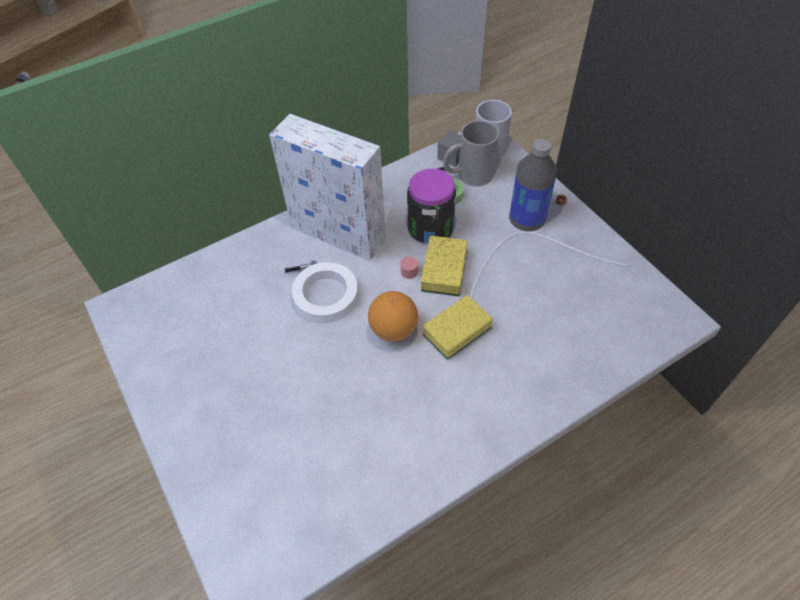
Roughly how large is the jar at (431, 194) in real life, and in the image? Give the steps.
True size ≈ 11.4 cm
Opposite edges: (431, 169), (431, 235)
Size in pixels = 235 - 169 = 66 px
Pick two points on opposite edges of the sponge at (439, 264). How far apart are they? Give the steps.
True size ≈ 6.5 cm
Opposite edges: (425, 263), (463, 268)
Size in pixels = √((463 - 425)² + (268 - 263)²) = 38 px
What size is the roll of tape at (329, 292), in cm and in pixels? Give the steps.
True size ≈ 11.0 cm
Opposite edges: (292, 292), (357, 292)
Size in pixels = 357 - 292 = 65 px
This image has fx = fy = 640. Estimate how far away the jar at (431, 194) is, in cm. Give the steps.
Depth = focal length × true size / size in pixels = 640 × 11.4 / 66 = 110.5 cm
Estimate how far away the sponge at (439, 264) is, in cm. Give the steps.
Depth = focal length × true size / size in pixels = 640 × 6.5 / 38 = 109.5 cm
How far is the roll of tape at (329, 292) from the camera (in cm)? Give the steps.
Depth = focal length × true size / size in pixels = 640 × 11.0 / 65 = 108.3 cm
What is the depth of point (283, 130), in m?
1.027
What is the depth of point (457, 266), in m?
1.104
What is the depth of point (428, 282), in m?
1.087
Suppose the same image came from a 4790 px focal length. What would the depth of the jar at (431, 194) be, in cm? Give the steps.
Depth = focal length × true size / size in pixels = 4790 × 11.4 / 66 = 827.4 cm
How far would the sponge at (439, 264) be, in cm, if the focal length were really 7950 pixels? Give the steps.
Depth = focal length × true size / size in pixels = 7950 × 6.5 / 38 = 1359.9 cm
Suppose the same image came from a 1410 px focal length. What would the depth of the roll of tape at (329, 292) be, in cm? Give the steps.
Depth = focal length × true size / size in pixels = 1410 × 11.0 / 65 = 238.6 cm
